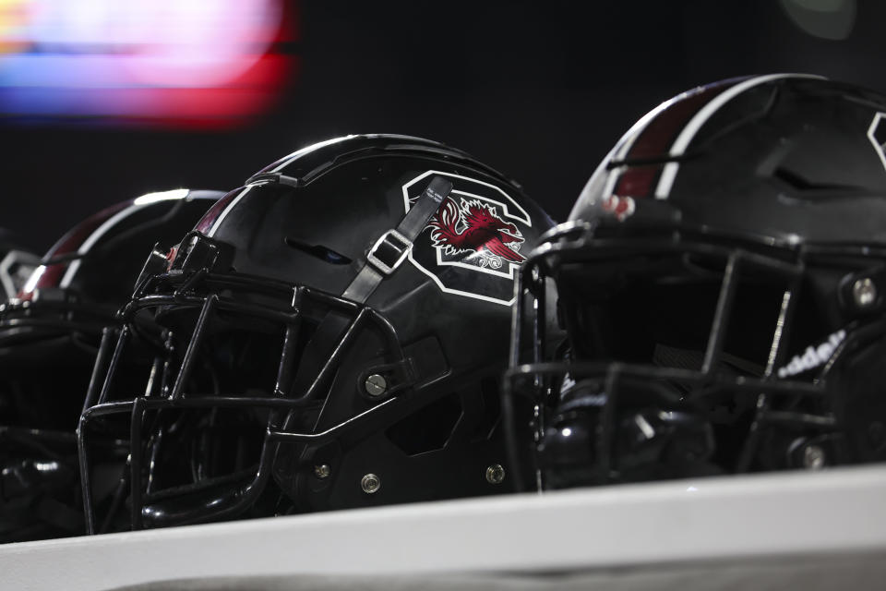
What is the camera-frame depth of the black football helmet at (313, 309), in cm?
294.4
